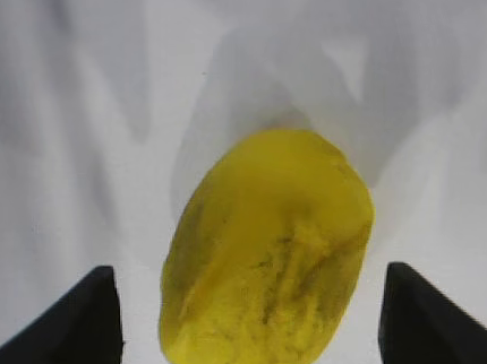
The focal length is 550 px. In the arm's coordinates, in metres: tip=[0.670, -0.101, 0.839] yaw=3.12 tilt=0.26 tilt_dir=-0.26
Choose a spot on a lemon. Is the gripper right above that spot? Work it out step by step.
Lemon: pixel (265, 263)
Spot straight below the gripper: (251, 289)
Offset right in the picture ≈ 0.003 m
Offset up in the picture ≈ 0.006 m
Picture right, in the arm's axes = (cos(yaw), sin(yaw)) = (cos(3.12), sin(3.12)) = (-1.000, 0.022)
Picture up, in the arm's axes = (-sin(yaw), cos(yaw)) = (-0.022, -1.000)
Move = offset right × picture right + offset up × picture up = 0.003 × (-1.000, 0.022) + 0.006 × (-0.022, -1.000) = (-0.003, -0.006) m
New position = tip + move = (0.670, -0.101) + (-0.003, -0.006) = (0.667, -0.107) m
Distance to move = √((-0.003)² + (-0.006)²) = 0.007 m
Lined up (within 0.02 m)? 0.007 < 0.02, so yes
